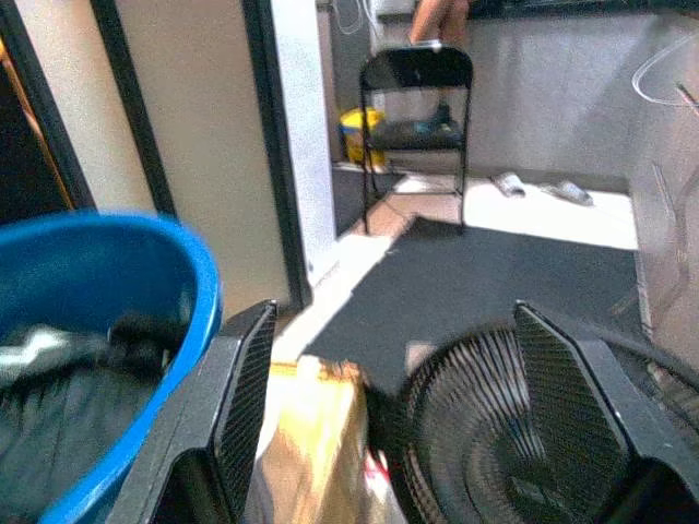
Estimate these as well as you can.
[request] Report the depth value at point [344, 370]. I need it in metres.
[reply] 0.55 metres
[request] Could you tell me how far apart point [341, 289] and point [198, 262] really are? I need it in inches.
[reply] 45 inches
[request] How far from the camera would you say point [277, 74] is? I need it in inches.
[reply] 41 inches
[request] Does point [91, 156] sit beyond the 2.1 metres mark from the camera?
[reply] No
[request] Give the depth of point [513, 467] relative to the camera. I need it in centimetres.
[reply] 43 centimetres
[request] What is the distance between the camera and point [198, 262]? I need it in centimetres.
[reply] 29 centimetres
